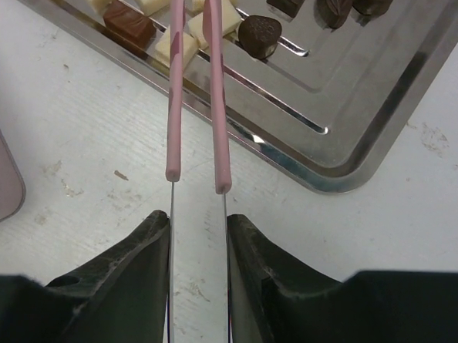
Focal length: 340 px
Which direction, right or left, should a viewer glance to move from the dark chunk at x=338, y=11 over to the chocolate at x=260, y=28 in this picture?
left
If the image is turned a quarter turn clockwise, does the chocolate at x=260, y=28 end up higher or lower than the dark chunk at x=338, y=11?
higher
